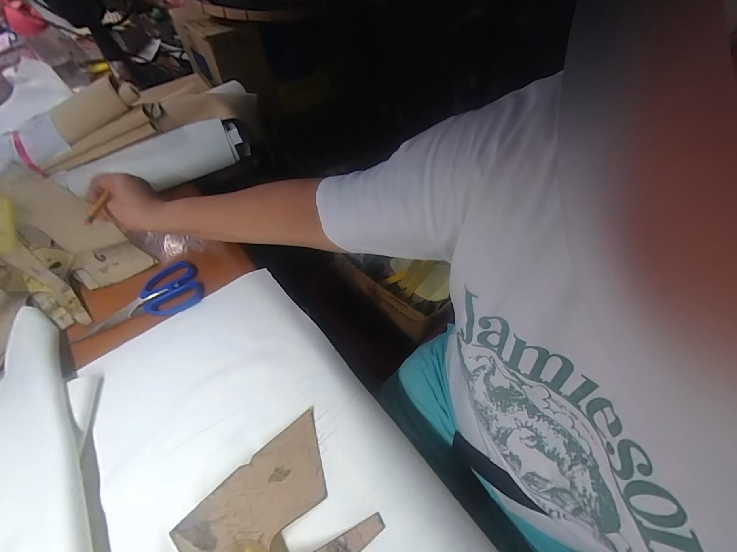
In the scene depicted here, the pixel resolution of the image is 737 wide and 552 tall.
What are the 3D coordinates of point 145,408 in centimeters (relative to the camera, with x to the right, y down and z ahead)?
(-26.5, 15.8, 36.8)

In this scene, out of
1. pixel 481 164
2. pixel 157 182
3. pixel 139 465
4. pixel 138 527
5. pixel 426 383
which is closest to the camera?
pixel 481 164

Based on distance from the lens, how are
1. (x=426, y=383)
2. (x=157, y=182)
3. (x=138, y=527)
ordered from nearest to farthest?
(x=138, y=527), (x=426, y=383), (x=157, y=182)

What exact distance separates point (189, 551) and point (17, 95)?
1.055 m

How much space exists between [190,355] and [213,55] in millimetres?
695

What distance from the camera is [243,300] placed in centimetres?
44.0

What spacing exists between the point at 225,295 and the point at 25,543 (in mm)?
292

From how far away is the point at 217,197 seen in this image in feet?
1.296

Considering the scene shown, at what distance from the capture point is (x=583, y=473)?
0.244m

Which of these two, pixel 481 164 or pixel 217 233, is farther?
pixel 217 233

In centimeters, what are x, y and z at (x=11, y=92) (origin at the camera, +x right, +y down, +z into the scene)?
(-84.1, -43.4, 73.2)

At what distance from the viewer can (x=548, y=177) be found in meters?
0.196

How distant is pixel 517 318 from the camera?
0.812 feet

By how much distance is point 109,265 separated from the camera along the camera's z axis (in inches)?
18.29

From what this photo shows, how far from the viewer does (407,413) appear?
1.592 ft

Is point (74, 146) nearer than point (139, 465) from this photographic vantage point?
No

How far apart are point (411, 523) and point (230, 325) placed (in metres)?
0.312

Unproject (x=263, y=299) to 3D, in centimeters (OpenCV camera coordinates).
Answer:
(-14.9, 3.3, 44.2)

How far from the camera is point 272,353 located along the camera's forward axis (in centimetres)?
39.9

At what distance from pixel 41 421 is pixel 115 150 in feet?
1.319

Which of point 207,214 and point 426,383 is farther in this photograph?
point 426,383

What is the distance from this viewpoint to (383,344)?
0.795 meters

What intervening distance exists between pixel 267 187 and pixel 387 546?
402mm
